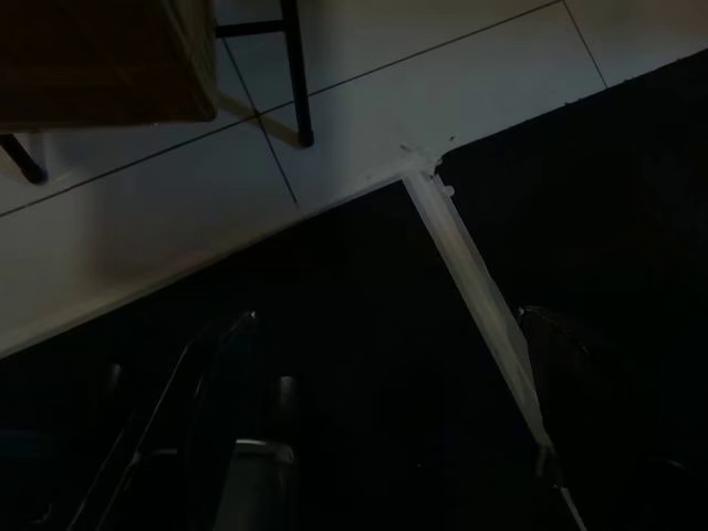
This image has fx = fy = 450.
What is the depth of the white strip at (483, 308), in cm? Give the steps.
Actual size ≈ 5.8 cm
Endpoints: (472, 314), (502, 298)
Size in the image = √((502 - 472)² + (314 - 298)²) = 34 px
Depth = focal length × actual size / size in the image = 450 × 5.8 / 34 = 76.8 cm
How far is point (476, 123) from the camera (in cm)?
77.8
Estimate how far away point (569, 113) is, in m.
0.80
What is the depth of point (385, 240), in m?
0.74
